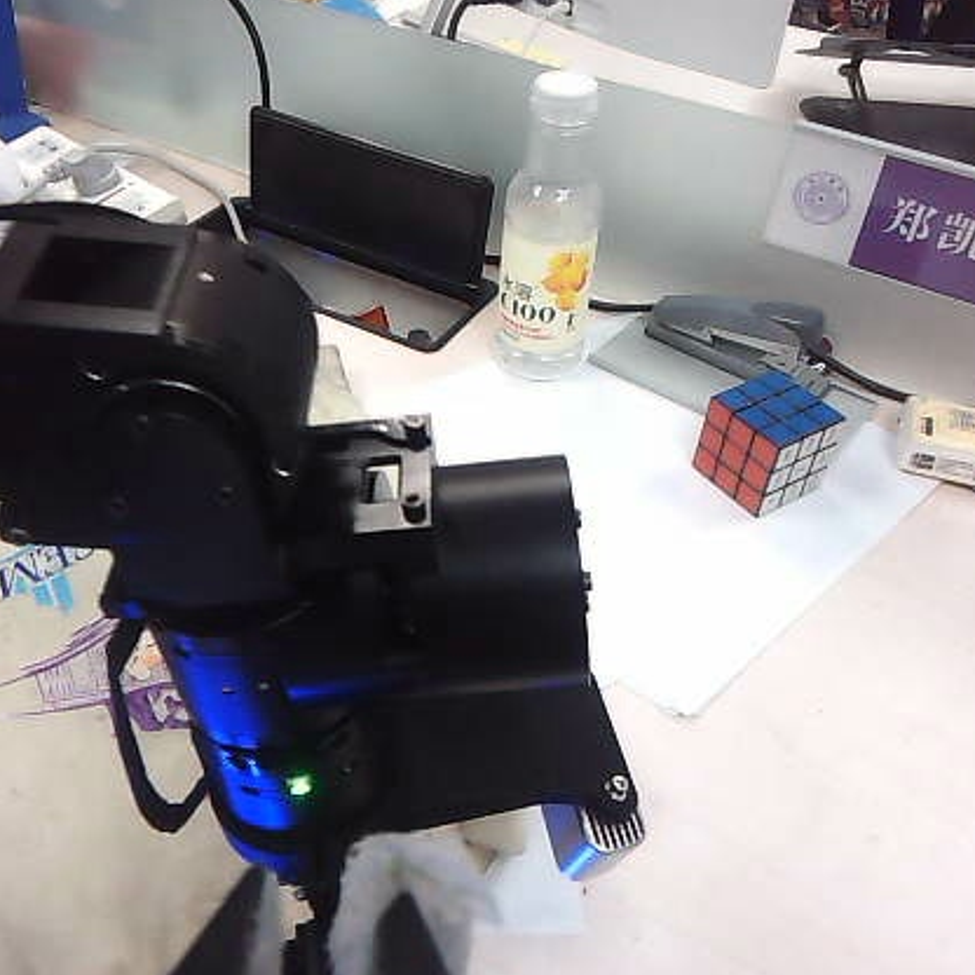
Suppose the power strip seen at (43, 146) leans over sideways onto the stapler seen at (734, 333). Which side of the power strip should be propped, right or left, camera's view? right
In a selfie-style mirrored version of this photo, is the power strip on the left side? no
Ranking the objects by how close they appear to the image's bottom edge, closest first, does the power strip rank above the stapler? no
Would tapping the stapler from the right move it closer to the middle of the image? yes
